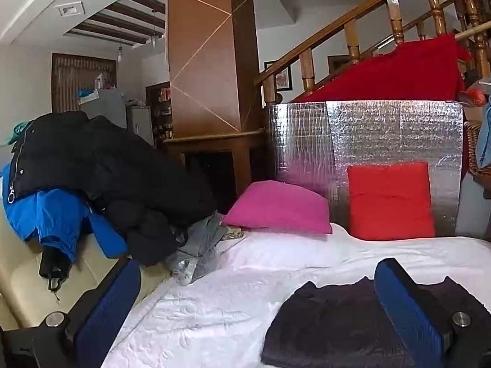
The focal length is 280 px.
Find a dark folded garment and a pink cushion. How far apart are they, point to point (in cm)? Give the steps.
Dark folded garment: pixel (338, 326), depth ≈ 56.3 cm
Pink cushion: pixel (279, 207), depth ≈ 99.6 cm
Offset across the image ≈ 26.5 cm
Depth offset = 99.6 - 56.3 = 43.3 cm
Distance = √(offset across the image² + depth offset²) = √(26.5² + 43.3²) = 50.8 cm
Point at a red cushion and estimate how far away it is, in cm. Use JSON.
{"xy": [389, 201], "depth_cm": 114.6}
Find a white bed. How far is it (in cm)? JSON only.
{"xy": [190, 326], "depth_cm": 69.8}
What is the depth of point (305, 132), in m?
1.361
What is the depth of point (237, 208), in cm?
105.3
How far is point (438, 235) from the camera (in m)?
1.208
